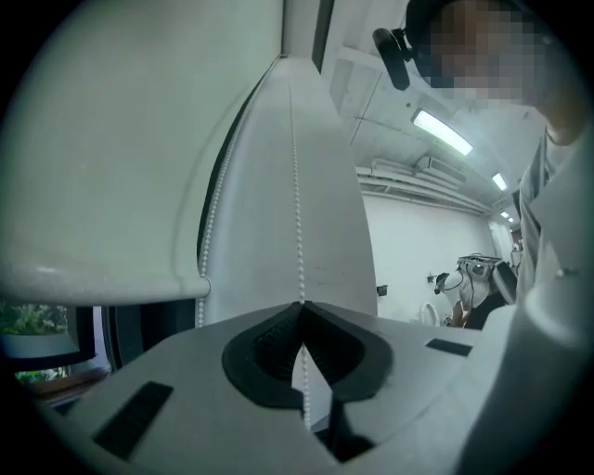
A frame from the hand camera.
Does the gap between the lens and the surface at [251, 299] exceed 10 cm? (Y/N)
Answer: Y
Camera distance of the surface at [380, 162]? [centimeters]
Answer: 166.6 cm
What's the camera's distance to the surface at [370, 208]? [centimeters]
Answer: 199.2 cm
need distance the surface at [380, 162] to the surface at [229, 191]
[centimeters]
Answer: 217.0 cm
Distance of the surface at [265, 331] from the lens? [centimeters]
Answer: 6.4 cm
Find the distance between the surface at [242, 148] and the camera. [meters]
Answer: 0.212 m
